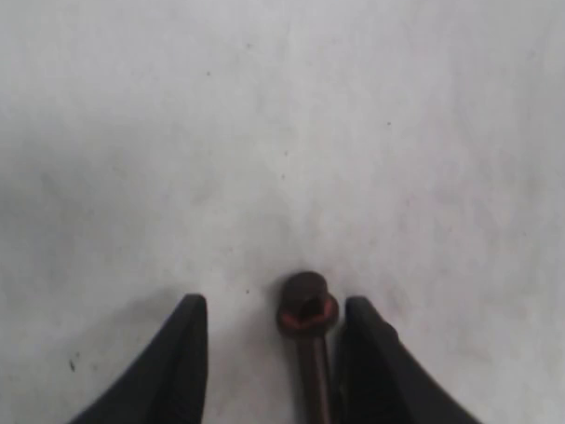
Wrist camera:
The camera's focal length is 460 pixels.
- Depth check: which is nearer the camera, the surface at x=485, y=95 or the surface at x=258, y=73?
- the surface at x=258, y=73
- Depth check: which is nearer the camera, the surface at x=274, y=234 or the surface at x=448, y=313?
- the surface at x=274, y=234
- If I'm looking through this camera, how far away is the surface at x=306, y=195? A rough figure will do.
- about 14 centimeters
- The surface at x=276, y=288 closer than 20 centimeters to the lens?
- yes
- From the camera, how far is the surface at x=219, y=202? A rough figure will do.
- about 13 centimeters
